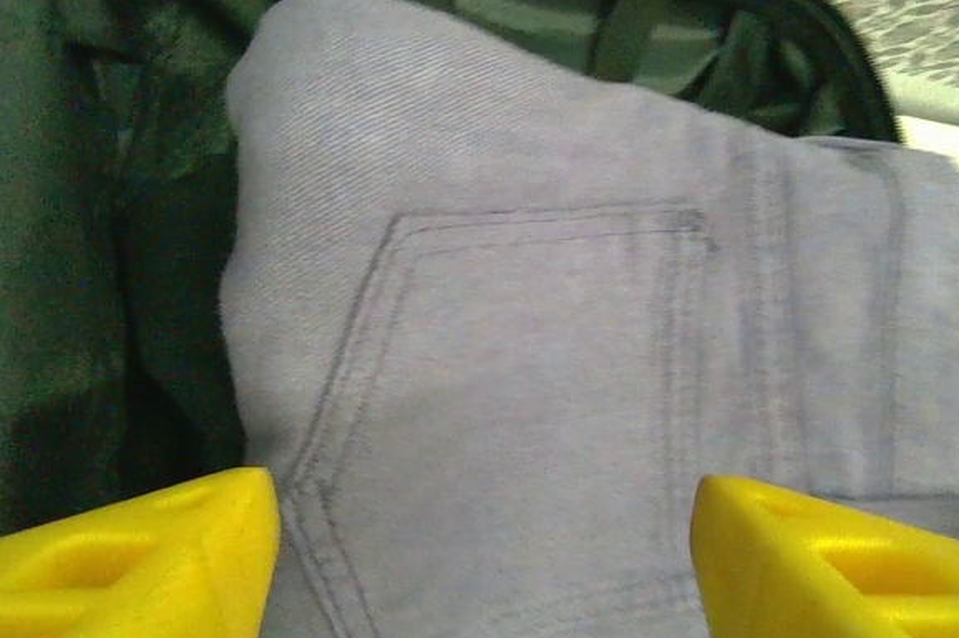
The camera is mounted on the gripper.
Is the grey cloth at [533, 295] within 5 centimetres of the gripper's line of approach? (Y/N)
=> Y.
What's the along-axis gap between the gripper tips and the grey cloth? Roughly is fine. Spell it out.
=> Ten centimetres.
